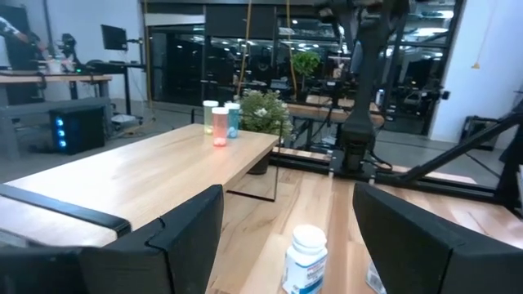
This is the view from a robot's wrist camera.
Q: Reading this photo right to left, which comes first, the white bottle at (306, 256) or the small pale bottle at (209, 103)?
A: the white bottle
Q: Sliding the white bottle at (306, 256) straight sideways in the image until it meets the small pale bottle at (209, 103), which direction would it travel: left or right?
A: left
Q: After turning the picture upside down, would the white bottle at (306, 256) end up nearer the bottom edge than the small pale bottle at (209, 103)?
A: no
